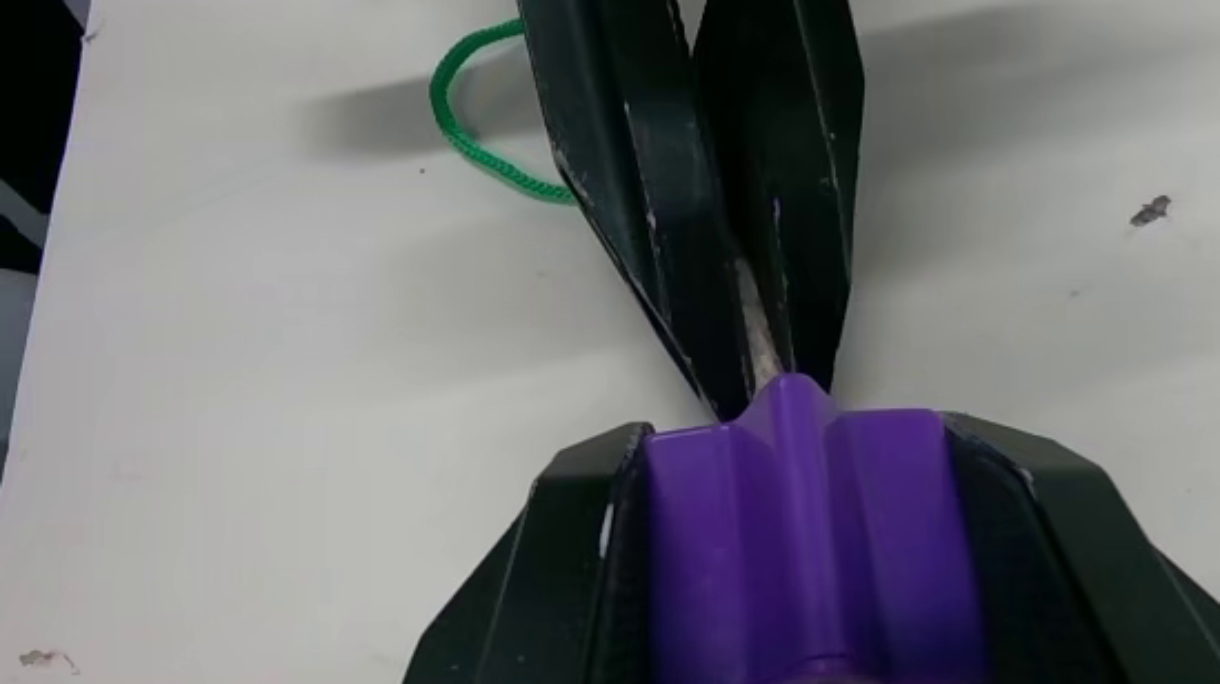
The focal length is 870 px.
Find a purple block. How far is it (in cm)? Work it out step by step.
Pixel: (812, 574)
Opposite edges: (654, 556), (967, 550)
Size in the image = √((967 - 654)² + (556 - 550)²) = 313 px
Physical size ≈ 2.9 cm
Distance from the camera = focal length × physical size / size in the image = 870 × 2.9 / 313 = 8.1 cm
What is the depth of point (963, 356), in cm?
11.8
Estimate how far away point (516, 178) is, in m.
0.135
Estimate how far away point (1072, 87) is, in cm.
13.8
